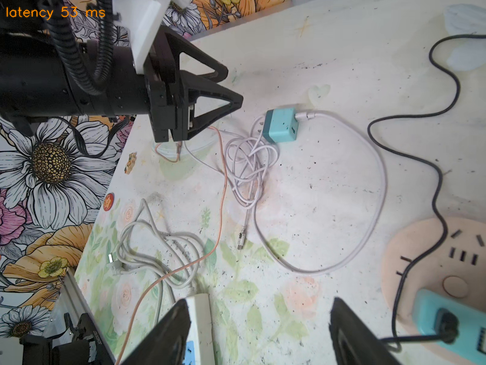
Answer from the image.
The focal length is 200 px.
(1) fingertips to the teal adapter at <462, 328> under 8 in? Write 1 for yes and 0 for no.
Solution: 1
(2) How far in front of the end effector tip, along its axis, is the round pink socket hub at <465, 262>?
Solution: Close to 2 in.
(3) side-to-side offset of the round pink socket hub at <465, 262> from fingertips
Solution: 6 in right, approximately.
